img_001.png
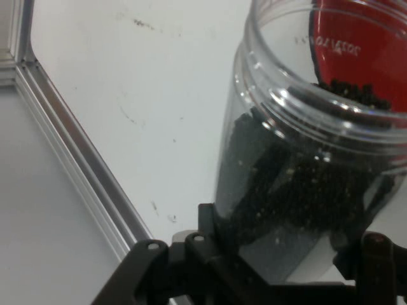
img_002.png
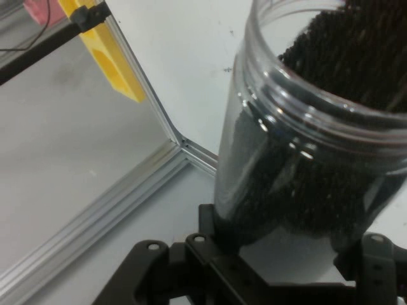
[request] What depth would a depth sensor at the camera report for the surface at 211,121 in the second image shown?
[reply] approx. 57.6 centimeters
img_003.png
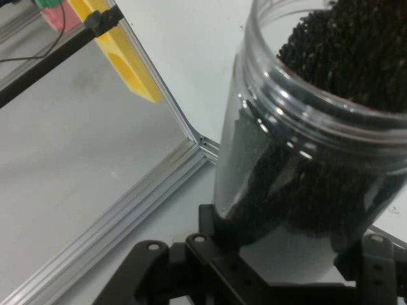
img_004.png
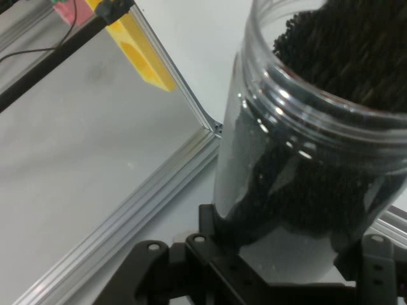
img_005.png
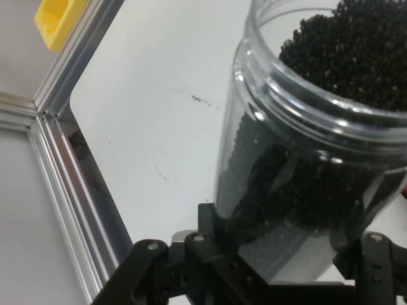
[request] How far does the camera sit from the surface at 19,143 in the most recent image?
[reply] approx. 84.7 centimeters
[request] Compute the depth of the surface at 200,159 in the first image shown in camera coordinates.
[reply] approx. 39.4 centimeters
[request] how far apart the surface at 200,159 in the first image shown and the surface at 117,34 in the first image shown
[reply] approx. 19.1 centimeters
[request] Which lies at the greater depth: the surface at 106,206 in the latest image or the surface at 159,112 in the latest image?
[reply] the surface at 106,206 in the latest image
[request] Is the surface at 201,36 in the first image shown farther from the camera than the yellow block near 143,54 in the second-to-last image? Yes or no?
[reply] no
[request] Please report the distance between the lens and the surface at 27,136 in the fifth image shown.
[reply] approx. 87.6 centimeters
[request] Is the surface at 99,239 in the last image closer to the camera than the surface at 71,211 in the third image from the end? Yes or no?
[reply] yes
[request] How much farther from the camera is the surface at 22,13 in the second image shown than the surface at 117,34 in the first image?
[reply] 197.8 centimeters
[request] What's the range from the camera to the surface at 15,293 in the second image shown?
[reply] approx. 78.5 centimeters
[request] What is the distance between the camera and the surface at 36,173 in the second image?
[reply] approx. 110.0 centimeters
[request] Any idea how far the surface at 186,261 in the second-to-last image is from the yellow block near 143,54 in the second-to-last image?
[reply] approx. 76.6 centimeters
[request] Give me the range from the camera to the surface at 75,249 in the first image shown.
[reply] approx. 64.9 centimeters
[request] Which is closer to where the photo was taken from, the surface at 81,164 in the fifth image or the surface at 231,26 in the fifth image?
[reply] the surface at 231,26 in the fifth image
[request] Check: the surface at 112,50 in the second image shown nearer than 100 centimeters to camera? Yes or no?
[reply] yes
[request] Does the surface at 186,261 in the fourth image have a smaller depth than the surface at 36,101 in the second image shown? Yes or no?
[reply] yes
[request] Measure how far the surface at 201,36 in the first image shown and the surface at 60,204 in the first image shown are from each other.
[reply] approx. 46.6 centimeters
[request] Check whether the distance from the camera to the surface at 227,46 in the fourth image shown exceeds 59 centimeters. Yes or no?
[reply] no
